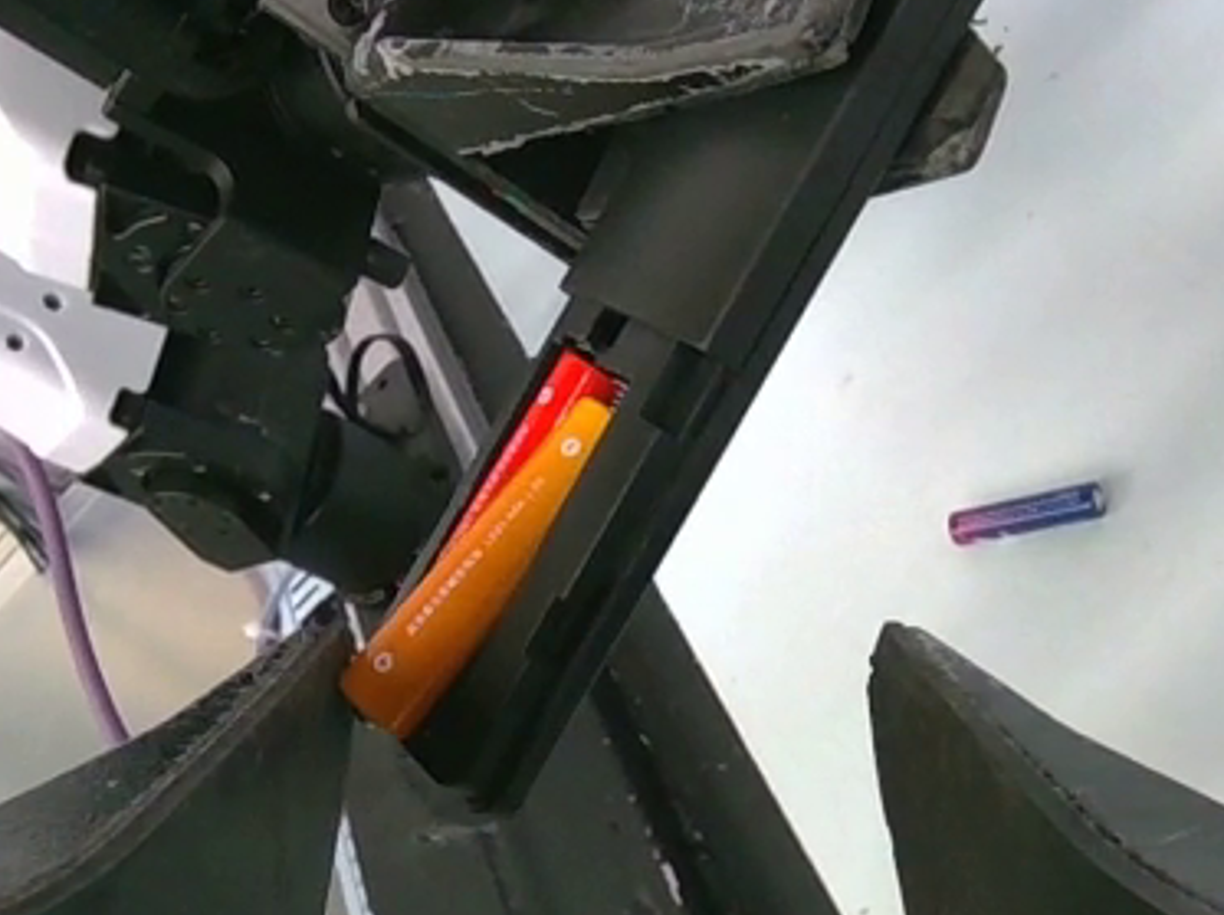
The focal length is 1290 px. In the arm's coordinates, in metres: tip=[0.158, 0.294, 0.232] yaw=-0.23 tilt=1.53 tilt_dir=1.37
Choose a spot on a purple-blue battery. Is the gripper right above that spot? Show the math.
Purple-blue battery: at (1061, 506)
Spot straight below the gripper: (610, 651)
Gap right in the image ≈ -0.002 m
Gap up in the image ≈ 0.132 m
Image right, in the arm's axes = (cos(yaw), sin(yaw)) = (cos(-0.23), sin(-0.23)) = (0.974, -0.228)
Image up, in the arm's axes = (-sin(yaw), cos(yaw)) = (0.228, 0.974)
Move = gap right · image right + gap up · image up = -0.002 · (0.974, -0.228) + 0.132 · (0.228, 0.974) = (0.028, 0.129) m
New position = tip + move = (0.158, 0.294) + (0.028, 0.129) = (0.186, 0.423) m
Distance to move = √(0.028² + 0.129²) = 0.132 m
Lined up (within 0.02 m)? 0.132 ≥ 0.02, so no
